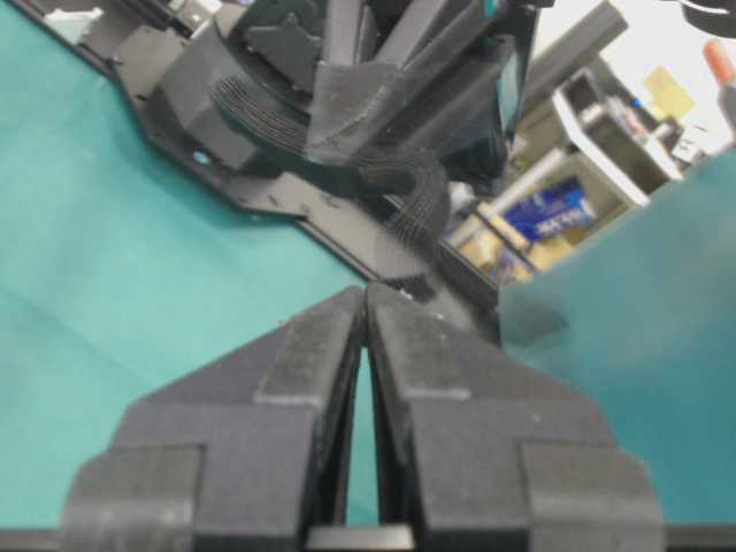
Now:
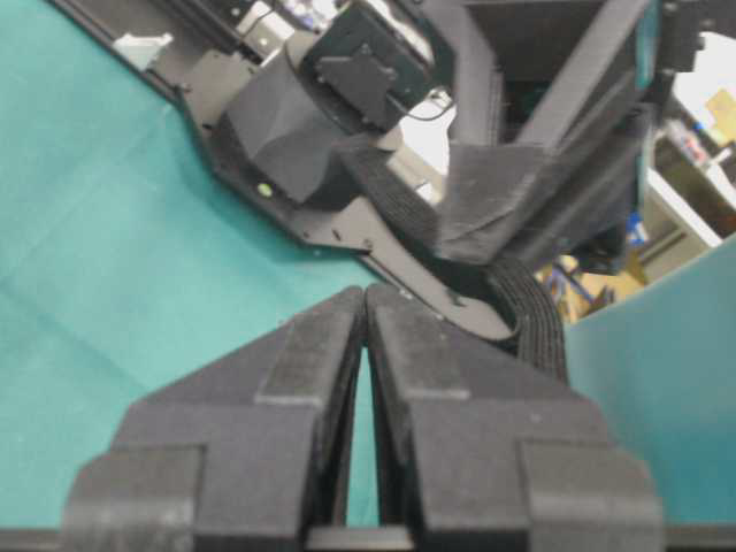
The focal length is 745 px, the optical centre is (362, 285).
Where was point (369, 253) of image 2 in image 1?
[306, 218]
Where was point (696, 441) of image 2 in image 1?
[620, 381]
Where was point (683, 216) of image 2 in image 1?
[621, 187]
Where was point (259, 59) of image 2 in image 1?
[191, 33]
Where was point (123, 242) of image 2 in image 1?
[61, 206]
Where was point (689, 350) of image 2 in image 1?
[614, 299]
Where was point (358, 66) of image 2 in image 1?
[285, 34]
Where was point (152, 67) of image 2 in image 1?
[84, 41]
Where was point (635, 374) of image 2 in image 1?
[565, 325]
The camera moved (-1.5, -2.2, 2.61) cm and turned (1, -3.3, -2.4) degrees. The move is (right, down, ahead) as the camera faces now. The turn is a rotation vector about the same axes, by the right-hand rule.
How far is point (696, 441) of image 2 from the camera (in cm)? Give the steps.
In image 1: (620, 381)
Lens distortion: small
Corrected for the turn = (620, 381) rotated by (-1, 3.3, 2.4) degrees = (665, 408)
Parallax in y = 408 - 441 = -33 px
Pixels from centre = 408 - 285 = 123 px
Depth = (focal length · move down - pixels from centre · move ahead) / parallax = (745 · (-2.2) - 123 · 2.61) / (-33) = (-1639 - 321.03) / (-33) = -1960.03 / (-33) = 59.4 cm
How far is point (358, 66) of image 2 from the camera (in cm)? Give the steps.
In image 1: (285, 34)
Lens distortion: small
Corrected for the turn = (285, 34) rotated by (-1, 3.3, 2.4) degrees = (339, 47)
Parallax in x = 339 - 358 = -19 px
Pixels from centre = 339 - 362 = -23 px
Depth = (focal length · move right - pixels from centre · move ahead) / parallax = (745 · (-1.5) - (-23) · 2.61) / (-19) = (-1117.5 - (-60.03)) / (-19) = -1057.47 / (-19) = 55.7 cm
